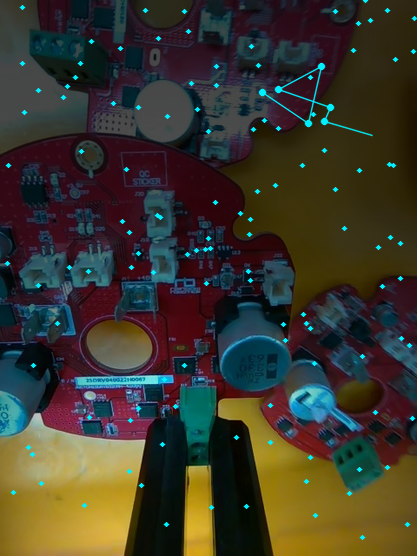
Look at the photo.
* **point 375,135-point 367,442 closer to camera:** Point 375,135.
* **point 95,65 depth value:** 9.5 cm.
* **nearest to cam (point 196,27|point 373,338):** Point 196,27.
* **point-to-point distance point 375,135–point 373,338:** 7.2 cm.
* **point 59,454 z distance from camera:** 14.4 cm.
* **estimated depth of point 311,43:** 9.4 cm.
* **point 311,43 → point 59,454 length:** 17.6 cm.
